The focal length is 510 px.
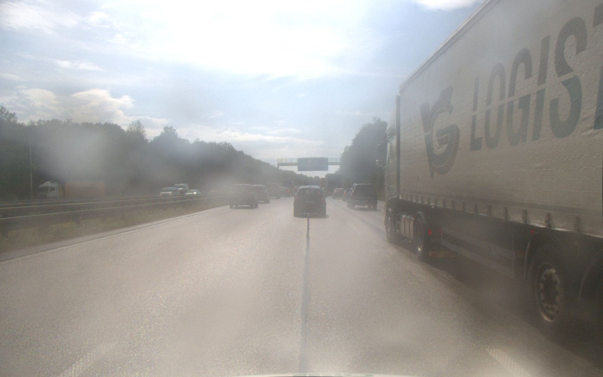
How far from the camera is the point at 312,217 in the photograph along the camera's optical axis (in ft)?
85.0

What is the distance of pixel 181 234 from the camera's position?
16211 mm

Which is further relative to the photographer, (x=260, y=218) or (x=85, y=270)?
(x=260, y=218)

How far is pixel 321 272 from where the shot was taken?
9.18 meters

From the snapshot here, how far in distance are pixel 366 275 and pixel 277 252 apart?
3874 millimetres

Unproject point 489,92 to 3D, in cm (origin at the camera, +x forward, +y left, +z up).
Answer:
(687, -248, 119)

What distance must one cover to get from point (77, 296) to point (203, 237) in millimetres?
8465

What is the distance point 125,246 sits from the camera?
12.8 m

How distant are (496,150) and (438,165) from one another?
2954mm

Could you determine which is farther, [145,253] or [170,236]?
[170,236]

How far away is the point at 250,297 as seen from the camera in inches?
280

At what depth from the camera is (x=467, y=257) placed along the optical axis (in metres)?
10.0

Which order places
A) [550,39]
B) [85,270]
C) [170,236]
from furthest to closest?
[170,236] > [85,270] > [550,39]

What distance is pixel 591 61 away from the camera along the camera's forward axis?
444 cm

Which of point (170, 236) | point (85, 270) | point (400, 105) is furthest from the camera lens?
point (170, 236)

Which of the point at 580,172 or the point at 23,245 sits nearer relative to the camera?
the point at 580,172

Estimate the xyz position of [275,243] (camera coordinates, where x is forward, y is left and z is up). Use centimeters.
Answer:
(1390, 85, -151)

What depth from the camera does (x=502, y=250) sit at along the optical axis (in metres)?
9.35

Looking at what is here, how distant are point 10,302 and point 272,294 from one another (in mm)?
3441

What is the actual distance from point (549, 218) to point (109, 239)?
12286 mm

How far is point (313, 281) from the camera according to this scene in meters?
8.30

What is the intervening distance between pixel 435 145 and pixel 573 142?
504 centimetres

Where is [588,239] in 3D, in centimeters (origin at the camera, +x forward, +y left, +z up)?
(436, -242, -44)
